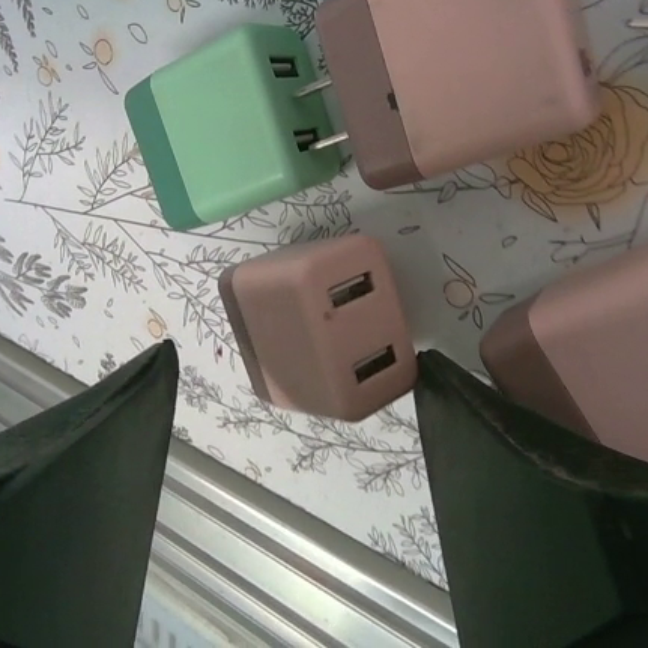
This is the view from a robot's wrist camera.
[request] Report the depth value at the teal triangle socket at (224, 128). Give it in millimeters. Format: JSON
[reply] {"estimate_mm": 140}
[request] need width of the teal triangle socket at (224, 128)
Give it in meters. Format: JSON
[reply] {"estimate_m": 0.048}
